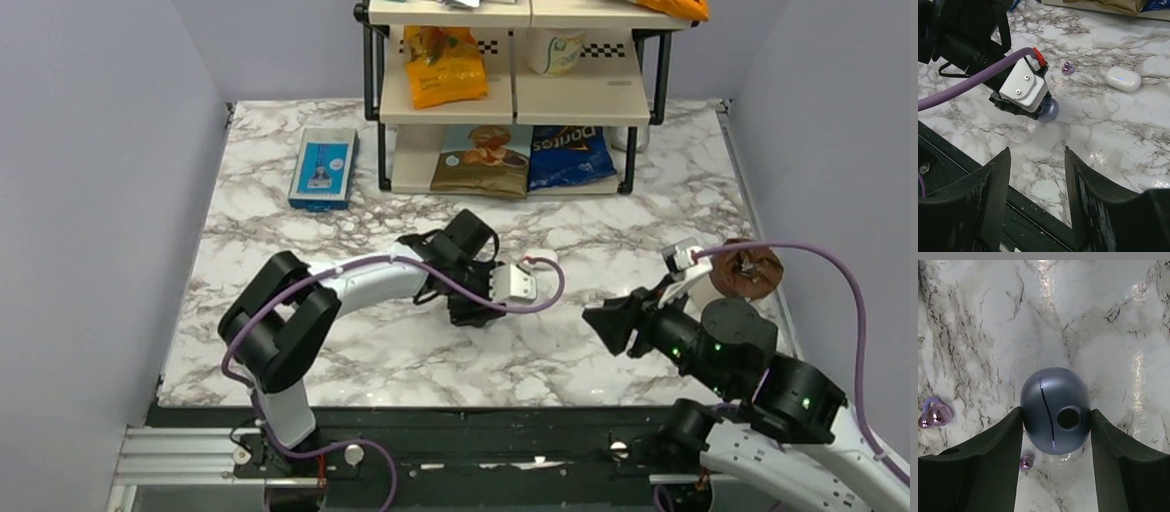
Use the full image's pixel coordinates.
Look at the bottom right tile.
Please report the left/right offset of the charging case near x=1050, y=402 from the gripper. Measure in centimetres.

Left by 0.4 centimetres

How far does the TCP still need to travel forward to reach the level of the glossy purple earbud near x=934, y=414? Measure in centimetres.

Around 0.6 centimetres

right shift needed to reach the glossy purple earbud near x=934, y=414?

No

